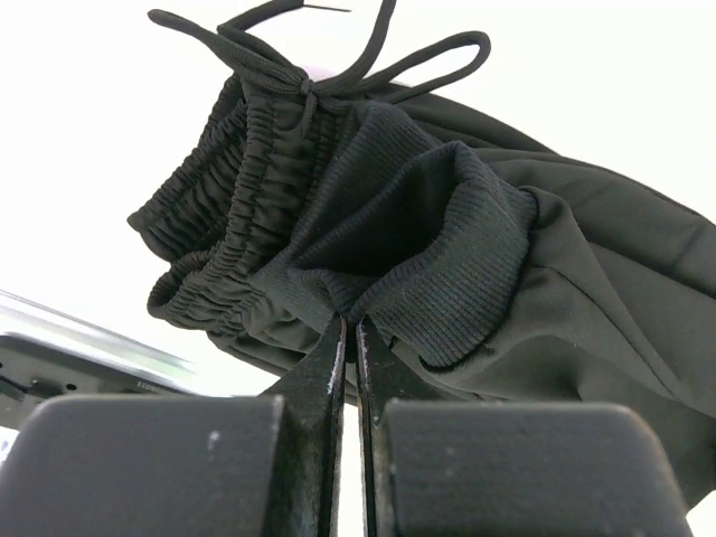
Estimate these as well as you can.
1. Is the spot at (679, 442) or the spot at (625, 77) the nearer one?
the spot at (625, 77)
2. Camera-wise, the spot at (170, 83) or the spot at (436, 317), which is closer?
the spot at (436, 317)
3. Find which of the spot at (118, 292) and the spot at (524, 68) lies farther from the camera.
the spot at (118, 292)
